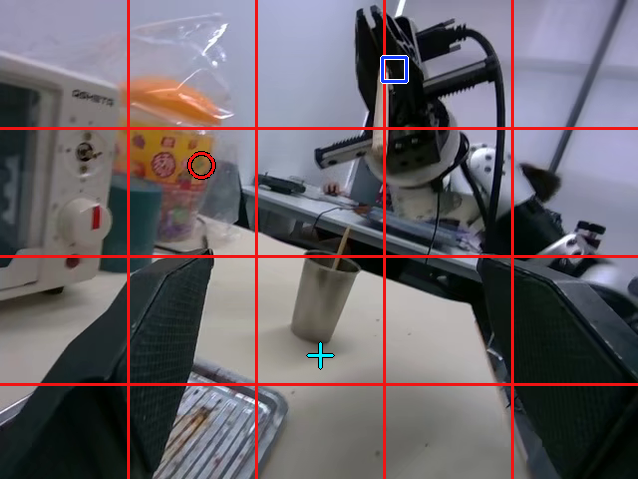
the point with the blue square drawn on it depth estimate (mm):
240
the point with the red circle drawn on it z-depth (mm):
555
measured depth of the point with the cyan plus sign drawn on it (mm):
391
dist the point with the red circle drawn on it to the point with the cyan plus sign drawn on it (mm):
322
